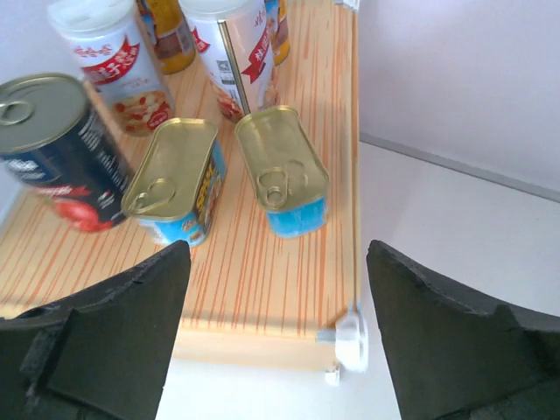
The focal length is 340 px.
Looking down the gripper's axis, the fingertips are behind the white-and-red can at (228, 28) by 0.19 meters.
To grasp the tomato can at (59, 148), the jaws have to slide left.
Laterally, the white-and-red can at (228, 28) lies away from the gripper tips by 0.04 meters to the left.
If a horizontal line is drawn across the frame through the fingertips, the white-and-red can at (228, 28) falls above it.
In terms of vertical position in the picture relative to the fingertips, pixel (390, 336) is further down.
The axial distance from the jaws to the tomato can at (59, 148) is 0.09 meters.
